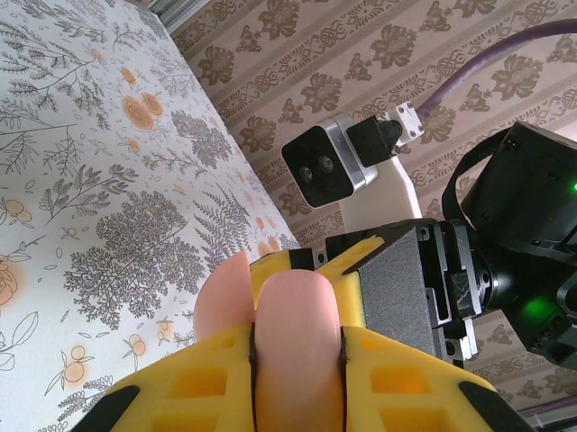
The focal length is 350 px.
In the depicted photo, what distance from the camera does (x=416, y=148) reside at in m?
0.602

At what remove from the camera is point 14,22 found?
28.7 centimetres

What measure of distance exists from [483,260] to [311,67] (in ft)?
1.607

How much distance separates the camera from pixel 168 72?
489mm

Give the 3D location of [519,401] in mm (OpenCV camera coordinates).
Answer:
(459, 373, 699)

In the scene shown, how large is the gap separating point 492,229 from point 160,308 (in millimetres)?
243

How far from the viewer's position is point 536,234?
0.623 ft

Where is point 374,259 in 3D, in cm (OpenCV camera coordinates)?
(2.8, 1.5, 11.9)

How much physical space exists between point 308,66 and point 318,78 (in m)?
0.027

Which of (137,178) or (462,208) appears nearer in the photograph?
(462,208)

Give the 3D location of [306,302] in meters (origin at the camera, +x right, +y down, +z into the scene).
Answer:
(0.003, 0.020, 0.079)

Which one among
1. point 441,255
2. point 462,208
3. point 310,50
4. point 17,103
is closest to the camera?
point 441,255

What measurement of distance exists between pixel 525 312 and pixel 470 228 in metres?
0.071

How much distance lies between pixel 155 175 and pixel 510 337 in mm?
694

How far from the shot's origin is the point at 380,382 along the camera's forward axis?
69 millimetres

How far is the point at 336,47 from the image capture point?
579mm

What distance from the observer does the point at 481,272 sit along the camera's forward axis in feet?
0.656

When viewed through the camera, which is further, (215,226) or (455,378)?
(215,226)

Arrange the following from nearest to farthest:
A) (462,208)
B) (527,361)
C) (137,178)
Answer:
(462,208) → (137,178) → (527,361)

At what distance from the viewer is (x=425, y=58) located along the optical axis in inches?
21.98

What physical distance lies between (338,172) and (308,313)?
0.112 m

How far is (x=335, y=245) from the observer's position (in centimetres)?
19.2
